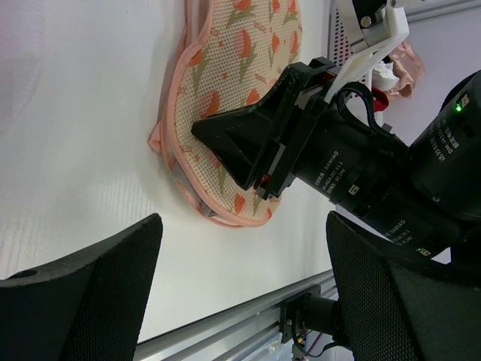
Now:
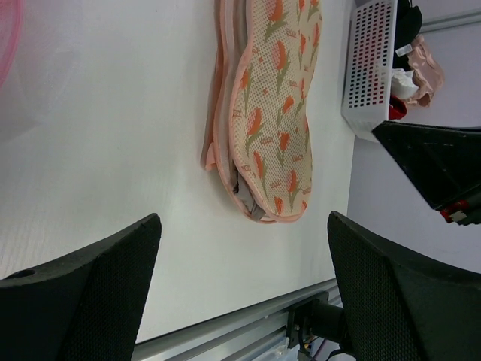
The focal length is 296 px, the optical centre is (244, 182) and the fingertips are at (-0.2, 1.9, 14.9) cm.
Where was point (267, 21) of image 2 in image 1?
[231, 8]
